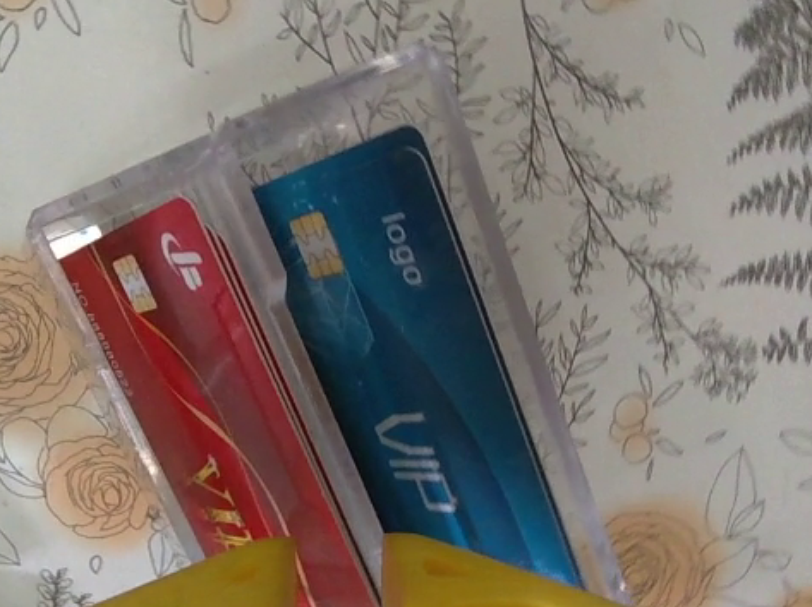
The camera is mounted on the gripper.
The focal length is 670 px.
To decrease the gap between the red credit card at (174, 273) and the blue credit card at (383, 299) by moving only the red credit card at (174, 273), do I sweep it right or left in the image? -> Right
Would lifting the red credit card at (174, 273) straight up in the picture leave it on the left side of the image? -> Yes
